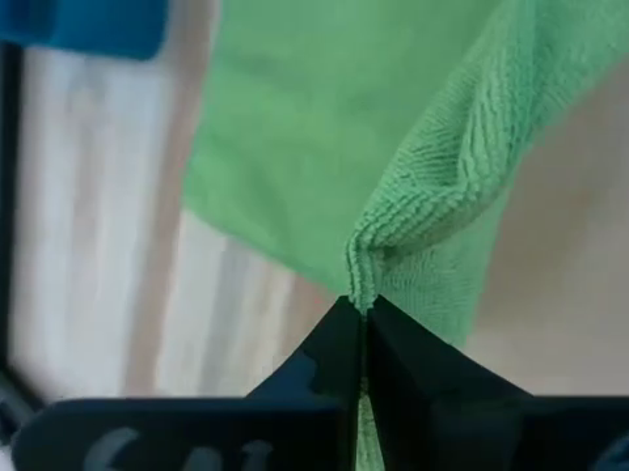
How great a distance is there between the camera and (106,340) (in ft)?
1.134

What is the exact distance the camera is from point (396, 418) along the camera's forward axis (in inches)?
2.88

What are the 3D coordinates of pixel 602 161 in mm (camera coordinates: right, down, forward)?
(105, -27, 153)

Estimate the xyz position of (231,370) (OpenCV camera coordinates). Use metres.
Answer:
(-0.053, 0.086, 0.270)

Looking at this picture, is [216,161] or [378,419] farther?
[216,161]

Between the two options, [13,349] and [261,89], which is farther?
[13,349]

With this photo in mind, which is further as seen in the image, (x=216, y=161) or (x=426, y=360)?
(x=216, y=161)

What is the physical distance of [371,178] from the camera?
0.204 meters

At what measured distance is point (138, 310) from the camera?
31.8 cm

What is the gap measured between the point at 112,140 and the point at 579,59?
0.979 ft

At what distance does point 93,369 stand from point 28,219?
159 mm

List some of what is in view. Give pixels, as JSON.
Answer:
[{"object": "towel", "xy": [359, 270]}]

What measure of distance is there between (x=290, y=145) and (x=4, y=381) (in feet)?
1.381

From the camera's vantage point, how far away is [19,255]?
419 millimetres

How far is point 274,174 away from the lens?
236mm

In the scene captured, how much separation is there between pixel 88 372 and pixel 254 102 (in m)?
0.284

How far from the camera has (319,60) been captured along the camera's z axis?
0.702ft

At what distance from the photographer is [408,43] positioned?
18.8cm
